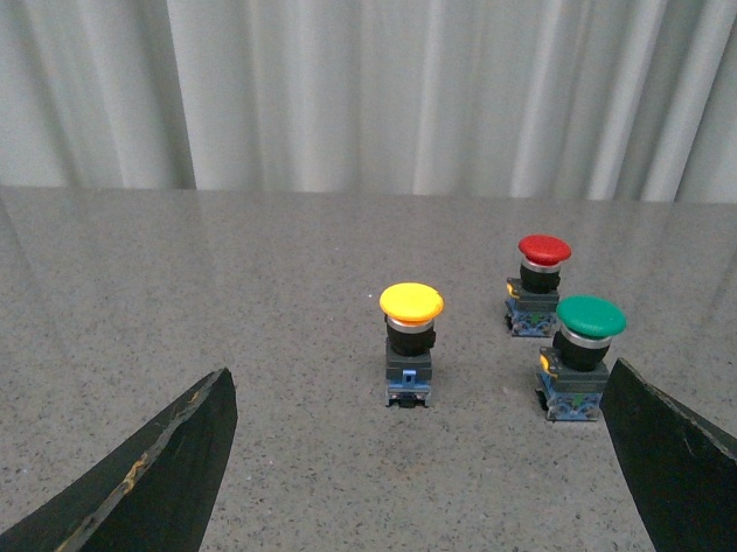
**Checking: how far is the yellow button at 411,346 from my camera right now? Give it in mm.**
282 millimeters

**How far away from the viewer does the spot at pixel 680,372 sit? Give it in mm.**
339 millimeters

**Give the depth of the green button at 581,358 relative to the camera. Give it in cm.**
27.1 centimeters

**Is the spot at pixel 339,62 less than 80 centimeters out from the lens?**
yes

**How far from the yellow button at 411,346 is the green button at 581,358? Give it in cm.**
9.9 centimeters

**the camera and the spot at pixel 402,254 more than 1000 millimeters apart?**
no

